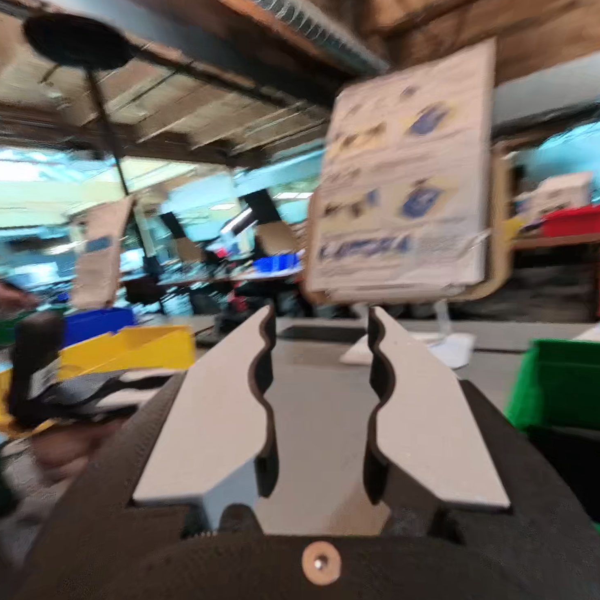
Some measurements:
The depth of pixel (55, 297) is 4561 mm.
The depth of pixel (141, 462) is 68 mm.
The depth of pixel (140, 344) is 762 mm.
